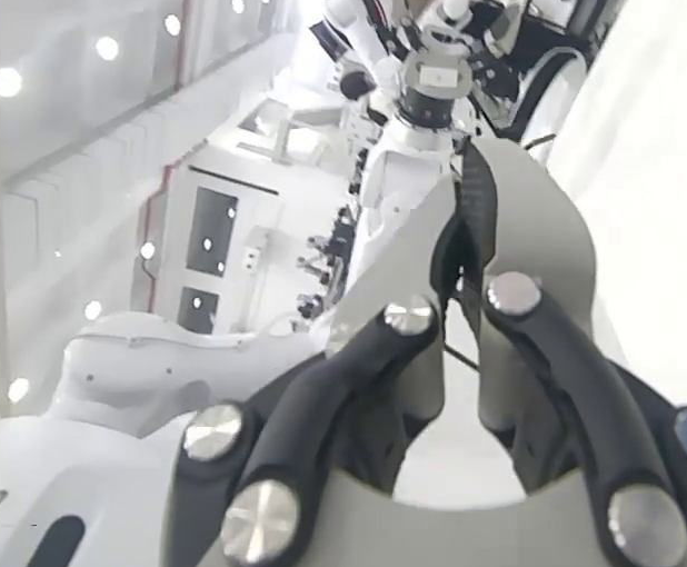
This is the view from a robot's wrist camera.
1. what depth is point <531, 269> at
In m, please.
0.093
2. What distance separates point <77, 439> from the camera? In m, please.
0.538
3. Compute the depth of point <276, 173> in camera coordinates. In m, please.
5.333
